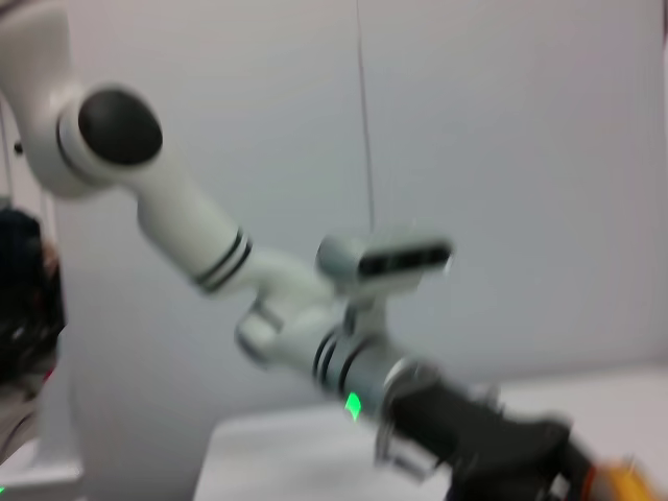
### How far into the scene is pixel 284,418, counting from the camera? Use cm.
84.7 cm

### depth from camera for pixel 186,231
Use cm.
53.8 cm

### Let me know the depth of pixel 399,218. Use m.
0.870 m

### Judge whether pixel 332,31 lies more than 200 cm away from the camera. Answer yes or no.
no

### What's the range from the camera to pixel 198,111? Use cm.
81.4 cm

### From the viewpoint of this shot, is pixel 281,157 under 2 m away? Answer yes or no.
yes

